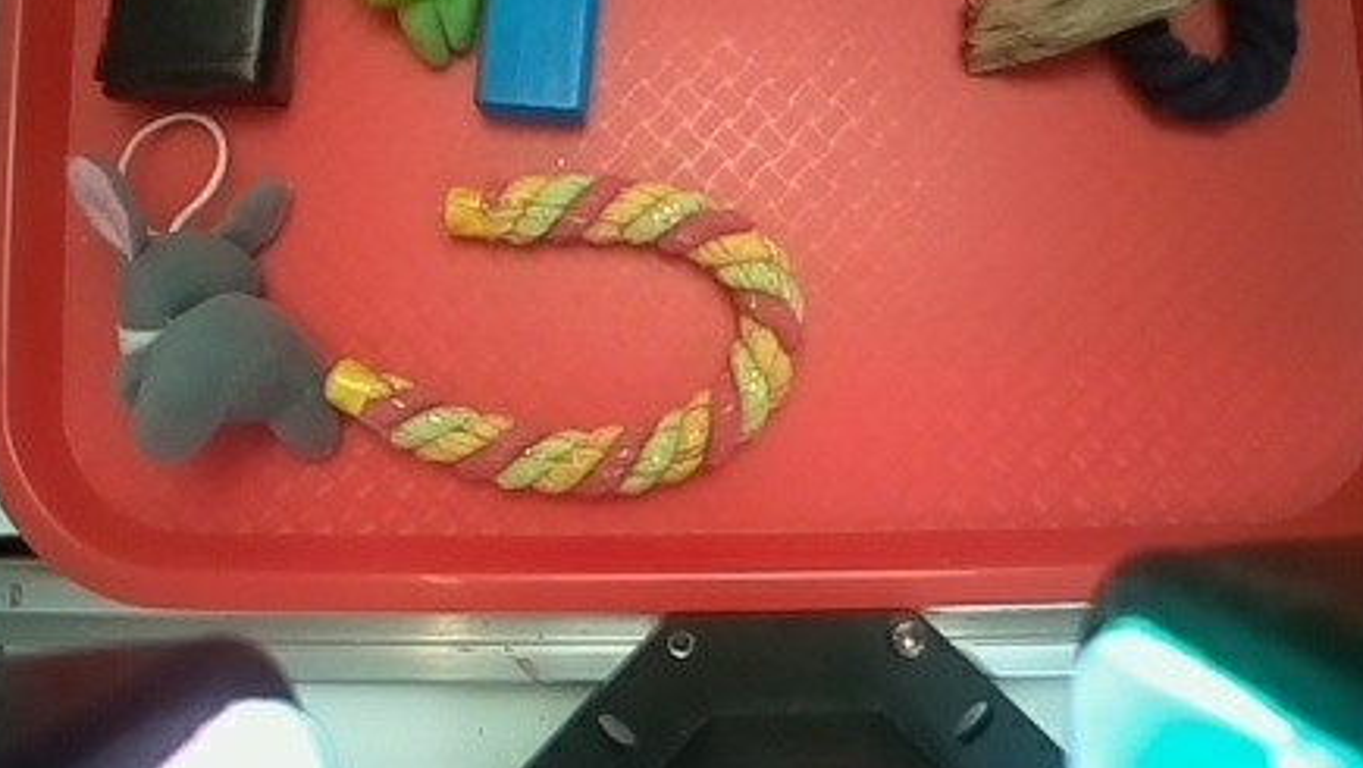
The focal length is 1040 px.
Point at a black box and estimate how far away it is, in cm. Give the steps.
Position in the image: (195, 17)
Endpoints: (108, 21), (296, 21)
Size in pixels = 296 - 108 = 188 px
Physical size ≈ 4.9 cm
Depth = focal length × physical size / size in pixels = 1040 × 4.9 / 188 = 27.1 cm
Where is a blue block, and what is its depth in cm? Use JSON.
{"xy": [537, 4], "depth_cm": 26.7}
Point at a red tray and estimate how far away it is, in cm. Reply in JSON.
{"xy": [703, 562], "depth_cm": 26.2}
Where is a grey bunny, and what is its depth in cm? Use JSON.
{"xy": [208, 346], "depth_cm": 24.4}
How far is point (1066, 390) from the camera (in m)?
0.278
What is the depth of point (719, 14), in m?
0.282
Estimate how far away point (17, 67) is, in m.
0.269
